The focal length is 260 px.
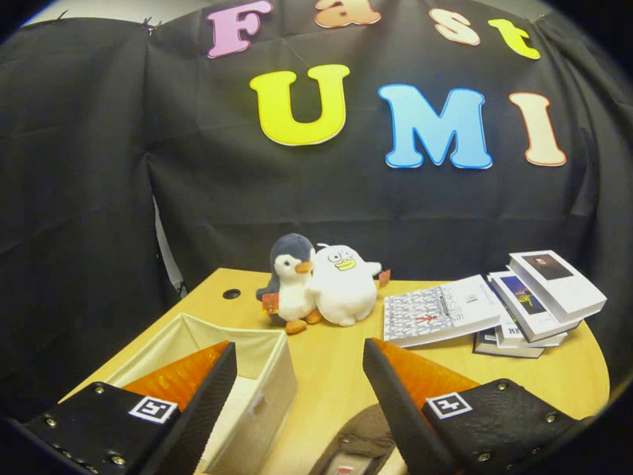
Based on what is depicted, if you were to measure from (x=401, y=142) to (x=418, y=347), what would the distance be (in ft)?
2.138

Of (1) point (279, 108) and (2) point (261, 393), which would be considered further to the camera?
(1) point (279, 108)

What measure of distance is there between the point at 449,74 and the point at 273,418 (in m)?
1.084

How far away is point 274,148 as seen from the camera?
32.16 inches

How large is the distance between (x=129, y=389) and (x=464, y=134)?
92.8cm

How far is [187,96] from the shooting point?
2.562 ft

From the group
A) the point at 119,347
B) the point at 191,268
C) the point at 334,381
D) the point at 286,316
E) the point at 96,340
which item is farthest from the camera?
the point at 191,268

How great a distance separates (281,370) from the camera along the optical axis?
12.34 inches

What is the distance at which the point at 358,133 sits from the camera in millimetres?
752

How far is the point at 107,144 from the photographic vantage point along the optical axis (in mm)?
661

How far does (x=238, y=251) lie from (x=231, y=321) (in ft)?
1.308

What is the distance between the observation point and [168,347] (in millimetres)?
337

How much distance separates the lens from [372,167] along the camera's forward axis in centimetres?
77.9

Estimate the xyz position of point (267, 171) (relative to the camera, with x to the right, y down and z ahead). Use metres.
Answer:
(-0.162, -0.258, 0.850)

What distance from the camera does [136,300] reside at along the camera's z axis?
0.847m

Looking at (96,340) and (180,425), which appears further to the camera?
(96,340)

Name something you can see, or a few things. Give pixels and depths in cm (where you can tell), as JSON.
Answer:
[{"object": "tabletop", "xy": [332, 360], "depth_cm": 47.2}, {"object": "white bird", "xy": [344, 284], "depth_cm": 55.0}, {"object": "grey penguin", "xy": [292, 276], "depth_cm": 54.5}, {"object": "brown slipper", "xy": [352, 457]}, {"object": "beige fabric storage box", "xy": [252, 391]}]

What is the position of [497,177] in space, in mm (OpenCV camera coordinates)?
(594, -224, 685)
